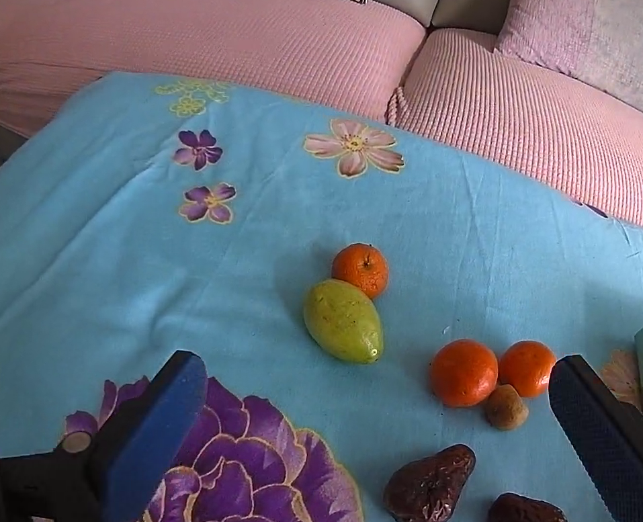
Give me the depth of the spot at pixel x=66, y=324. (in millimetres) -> 210
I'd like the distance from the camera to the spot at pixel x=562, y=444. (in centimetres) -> 20.5
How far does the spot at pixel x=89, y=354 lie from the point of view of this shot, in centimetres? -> 20.3
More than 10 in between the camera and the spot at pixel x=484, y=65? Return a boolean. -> true
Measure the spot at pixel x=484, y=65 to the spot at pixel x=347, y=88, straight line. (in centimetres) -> 27.0
